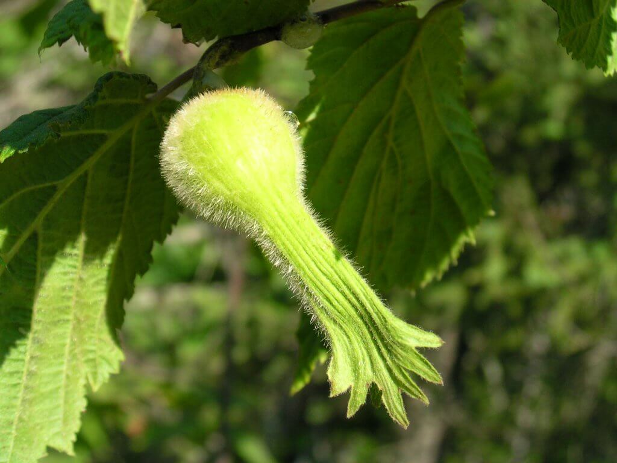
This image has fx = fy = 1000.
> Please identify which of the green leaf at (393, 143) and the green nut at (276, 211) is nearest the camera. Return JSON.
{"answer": "green nut"}
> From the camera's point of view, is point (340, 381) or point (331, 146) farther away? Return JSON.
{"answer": "point (331, 146)"}
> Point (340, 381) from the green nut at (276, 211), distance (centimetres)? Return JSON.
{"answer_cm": 2.4}
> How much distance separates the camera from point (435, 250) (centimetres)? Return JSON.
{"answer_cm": 18.5}
